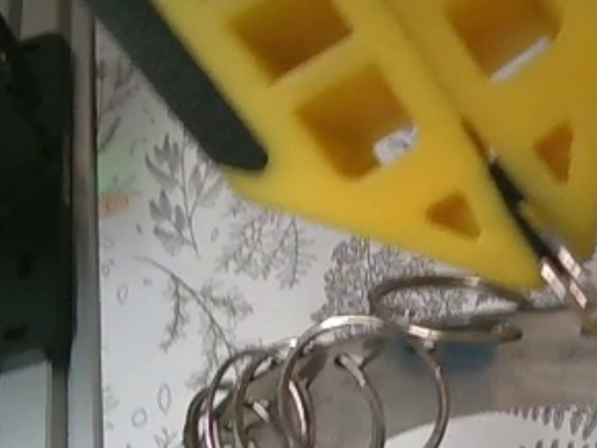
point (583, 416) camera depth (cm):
26.1
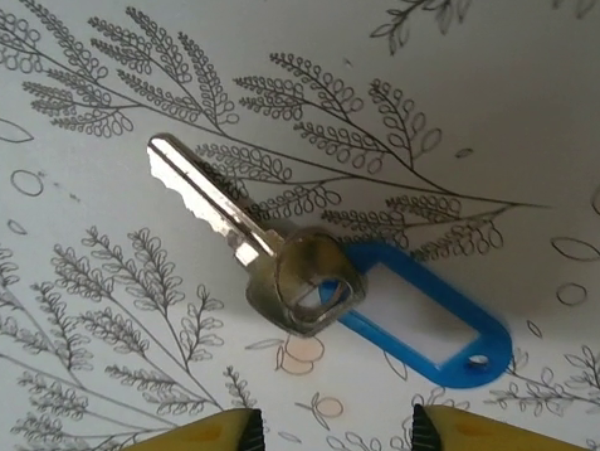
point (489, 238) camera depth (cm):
9.8
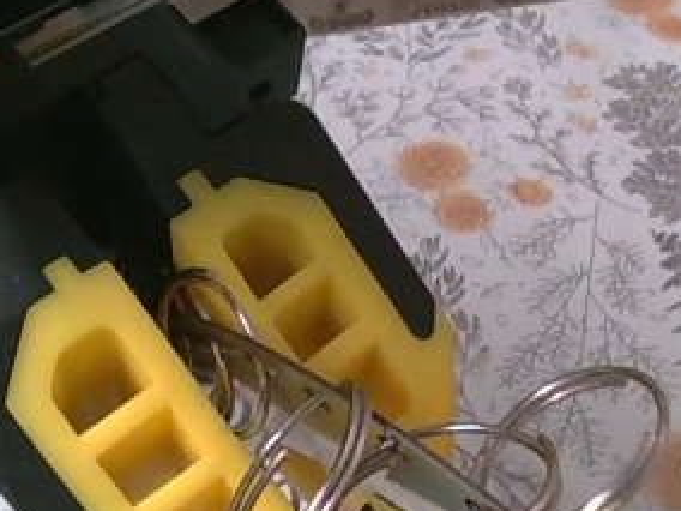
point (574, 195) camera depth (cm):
47.5
